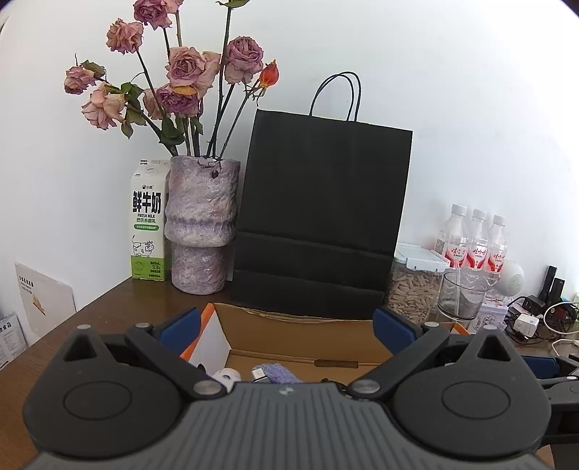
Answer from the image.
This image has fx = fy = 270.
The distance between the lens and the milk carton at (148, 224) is 461 mm.
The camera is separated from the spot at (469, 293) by 385 mm.
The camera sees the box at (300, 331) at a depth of 313 mm.
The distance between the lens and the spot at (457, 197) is 489 mm.
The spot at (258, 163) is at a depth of 409 mm.
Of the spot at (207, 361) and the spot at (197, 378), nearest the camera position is the spot at (197, 378).
